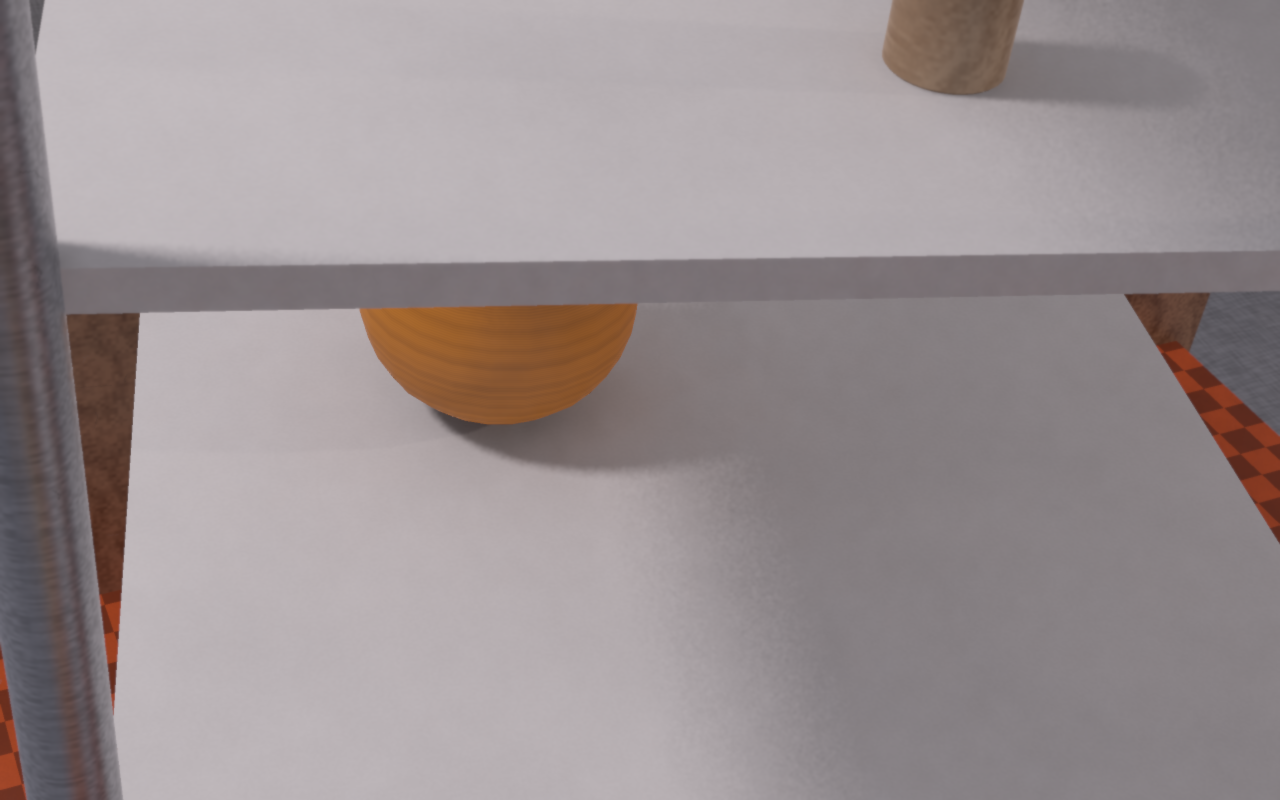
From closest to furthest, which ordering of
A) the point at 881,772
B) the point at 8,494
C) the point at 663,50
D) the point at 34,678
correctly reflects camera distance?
the point at 8,494 → the point at 34,678 → the point at 663,50 → the point at 881,772

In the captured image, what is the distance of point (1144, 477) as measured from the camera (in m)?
0.417

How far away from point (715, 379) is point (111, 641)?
1.225ft

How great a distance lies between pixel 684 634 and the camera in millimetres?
364

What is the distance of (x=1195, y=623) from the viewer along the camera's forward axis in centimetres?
38.1

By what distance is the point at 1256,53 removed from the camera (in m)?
0.288

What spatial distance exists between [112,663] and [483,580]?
38.0 centimetres

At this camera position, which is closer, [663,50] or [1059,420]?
[663,50]

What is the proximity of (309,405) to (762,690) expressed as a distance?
0.123 m

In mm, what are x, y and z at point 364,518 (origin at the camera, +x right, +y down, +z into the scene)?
(-57, 24, 381)

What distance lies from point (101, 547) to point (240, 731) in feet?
1.335

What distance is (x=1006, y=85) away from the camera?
0.890 feet

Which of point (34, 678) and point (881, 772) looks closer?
point (34, 678)

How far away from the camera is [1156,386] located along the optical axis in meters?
0.444

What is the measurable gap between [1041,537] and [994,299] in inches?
3.48

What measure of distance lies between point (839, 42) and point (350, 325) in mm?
187

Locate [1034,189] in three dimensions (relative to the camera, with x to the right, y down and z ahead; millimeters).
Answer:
(53, -28, 249)

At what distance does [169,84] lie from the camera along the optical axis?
248 millimetres

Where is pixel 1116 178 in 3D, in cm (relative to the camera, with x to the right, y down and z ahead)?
(6.5, -3.0, 25.3)

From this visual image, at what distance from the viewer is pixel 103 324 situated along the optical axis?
25.78 inches

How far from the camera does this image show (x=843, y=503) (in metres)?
0.400

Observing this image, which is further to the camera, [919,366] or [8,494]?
[919,366]

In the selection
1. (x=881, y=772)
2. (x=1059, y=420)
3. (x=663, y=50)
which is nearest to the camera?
(x=663, y=50)
